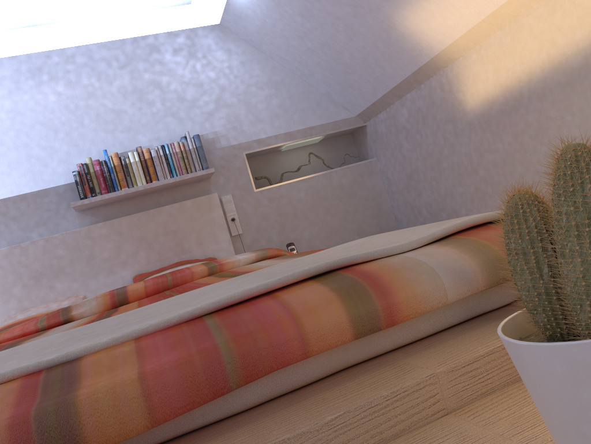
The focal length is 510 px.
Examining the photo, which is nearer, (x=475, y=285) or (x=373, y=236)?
(x=475, y=285)

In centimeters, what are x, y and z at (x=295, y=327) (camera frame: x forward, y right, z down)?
(68, 0, 14)

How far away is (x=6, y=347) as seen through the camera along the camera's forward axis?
136cm

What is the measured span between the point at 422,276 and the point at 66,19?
11.5ft

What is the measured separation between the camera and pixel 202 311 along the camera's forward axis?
0.77 metres

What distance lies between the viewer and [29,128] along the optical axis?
3.33 meters

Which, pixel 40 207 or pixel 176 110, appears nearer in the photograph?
pixel 40 207

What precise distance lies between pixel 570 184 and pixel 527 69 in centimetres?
234

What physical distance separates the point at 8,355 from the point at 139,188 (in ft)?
8.02

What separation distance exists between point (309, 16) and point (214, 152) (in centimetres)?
113

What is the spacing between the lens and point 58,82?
3.41 meters

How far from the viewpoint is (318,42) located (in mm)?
3370

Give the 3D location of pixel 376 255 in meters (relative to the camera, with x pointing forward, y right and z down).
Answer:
(0.87, 0.14, 0.06)

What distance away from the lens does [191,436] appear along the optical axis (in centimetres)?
66

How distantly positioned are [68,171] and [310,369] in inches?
122

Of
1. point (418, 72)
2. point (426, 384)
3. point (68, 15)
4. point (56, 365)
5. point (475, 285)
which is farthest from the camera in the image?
point (68, 15)

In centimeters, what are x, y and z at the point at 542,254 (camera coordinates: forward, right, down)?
(43, 21, 3)

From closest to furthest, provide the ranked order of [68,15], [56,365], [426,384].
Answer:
[426,384]
[56,365]
[68,15]

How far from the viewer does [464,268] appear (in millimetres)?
763

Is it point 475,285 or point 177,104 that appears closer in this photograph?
point 475,285

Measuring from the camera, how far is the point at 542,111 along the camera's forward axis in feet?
7.94

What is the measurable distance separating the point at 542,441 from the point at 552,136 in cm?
222

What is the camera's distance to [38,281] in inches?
124
